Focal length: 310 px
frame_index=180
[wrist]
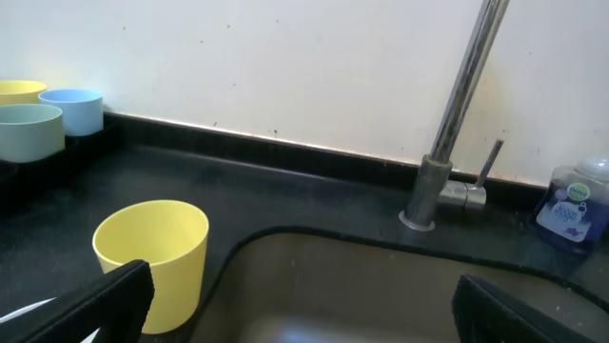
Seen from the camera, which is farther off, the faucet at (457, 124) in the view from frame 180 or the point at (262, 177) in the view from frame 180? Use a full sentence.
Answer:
That would be the point at (262, 177) in the view from frame 180.
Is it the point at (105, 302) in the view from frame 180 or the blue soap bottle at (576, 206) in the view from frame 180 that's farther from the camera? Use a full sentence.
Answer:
It would be the blue soap bottle at (576, 206) in the view from frame 180.
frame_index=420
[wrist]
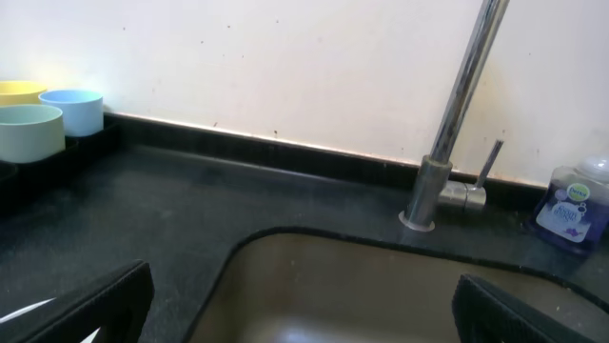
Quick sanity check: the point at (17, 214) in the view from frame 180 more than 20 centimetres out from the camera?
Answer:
yes
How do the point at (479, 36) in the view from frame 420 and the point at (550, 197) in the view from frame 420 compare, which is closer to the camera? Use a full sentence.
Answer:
I'd say the point at (479, 36) in the view from frame 420.
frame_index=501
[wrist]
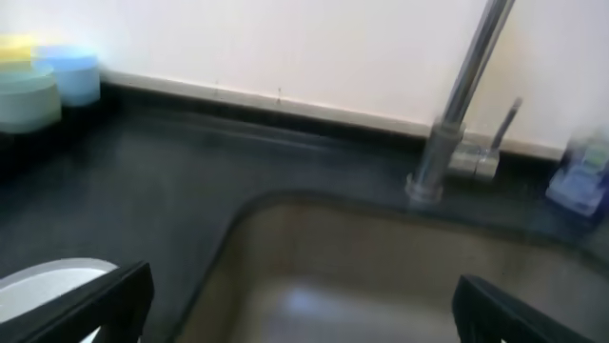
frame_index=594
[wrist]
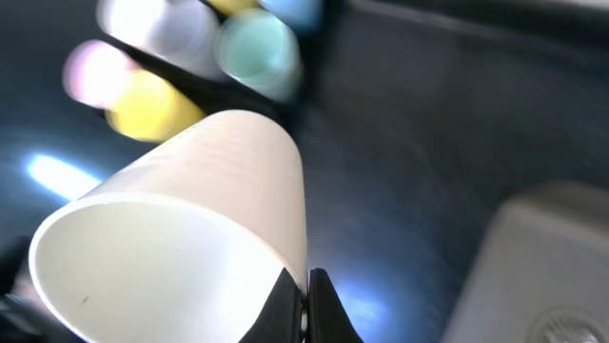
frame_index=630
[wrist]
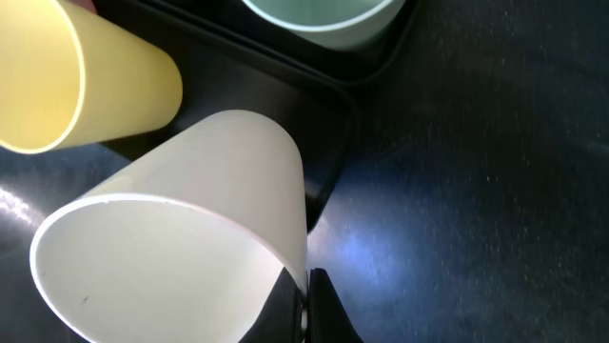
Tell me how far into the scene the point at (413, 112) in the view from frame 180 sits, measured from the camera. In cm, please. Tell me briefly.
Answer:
Roughly 45.2 centimetres.
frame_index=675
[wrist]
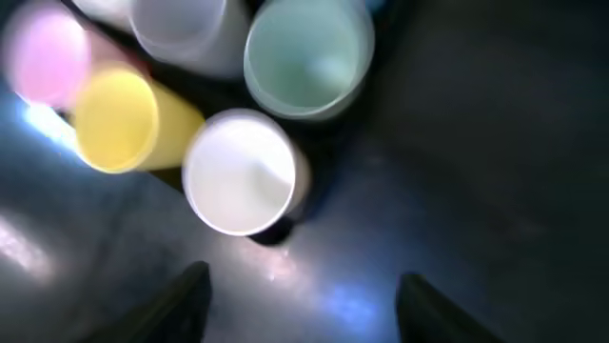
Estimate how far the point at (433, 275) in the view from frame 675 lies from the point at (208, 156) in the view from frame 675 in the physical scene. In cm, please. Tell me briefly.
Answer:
The distance is about 19.8 centimetres.
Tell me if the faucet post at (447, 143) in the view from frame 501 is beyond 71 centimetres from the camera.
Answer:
no
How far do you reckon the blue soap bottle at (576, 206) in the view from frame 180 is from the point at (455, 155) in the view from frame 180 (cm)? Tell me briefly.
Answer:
15.5 centimetres or so.
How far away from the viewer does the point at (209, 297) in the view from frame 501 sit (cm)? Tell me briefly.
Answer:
Its depth is about 25.0 centimetres.
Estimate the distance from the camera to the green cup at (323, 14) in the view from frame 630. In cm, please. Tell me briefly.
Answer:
Roughly 17.7 centimetres from the viewpoint.
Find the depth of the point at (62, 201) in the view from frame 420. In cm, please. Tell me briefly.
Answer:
Somewhere near 36.6 centimetres.
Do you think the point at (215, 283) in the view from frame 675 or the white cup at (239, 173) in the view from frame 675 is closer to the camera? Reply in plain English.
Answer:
Should be the white cup at (239, 173) in the view from frame 675.
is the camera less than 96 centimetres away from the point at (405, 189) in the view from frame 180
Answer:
yes
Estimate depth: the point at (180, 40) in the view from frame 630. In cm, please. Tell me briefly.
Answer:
About 19.7 centimetres.
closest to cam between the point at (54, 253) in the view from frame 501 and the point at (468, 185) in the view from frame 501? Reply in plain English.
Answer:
Should be the point at (54, 253) in the view from frame 501.
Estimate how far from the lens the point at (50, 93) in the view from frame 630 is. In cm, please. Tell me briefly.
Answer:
Maybe 15.6 centimetres.
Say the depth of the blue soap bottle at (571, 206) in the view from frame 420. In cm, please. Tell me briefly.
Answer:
I'd estimate 38.6 centimetres.
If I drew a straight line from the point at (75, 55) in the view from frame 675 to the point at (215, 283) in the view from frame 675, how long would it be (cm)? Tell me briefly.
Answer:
22.2 centimetres
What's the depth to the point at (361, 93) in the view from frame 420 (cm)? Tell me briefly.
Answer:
Around 44.9 centimetres.
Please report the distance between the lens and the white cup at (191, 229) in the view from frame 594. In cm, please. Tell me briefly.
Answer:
Close to 13.0 centimetres.
